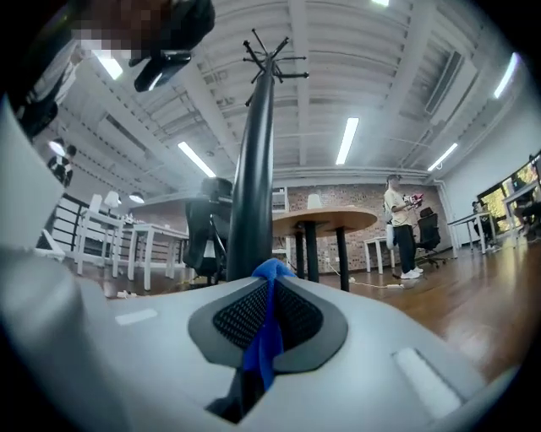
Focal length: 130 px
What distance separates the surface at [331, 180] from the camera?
3.35m
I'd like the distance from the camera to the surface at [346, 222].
0.86m
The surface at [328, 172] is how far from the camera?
3.13m
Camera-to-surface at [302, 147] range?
2.56m
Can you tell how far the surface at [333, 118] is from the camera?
2.07m
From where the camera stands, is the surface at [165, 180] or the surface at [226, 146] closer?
the surface at [226, 146]
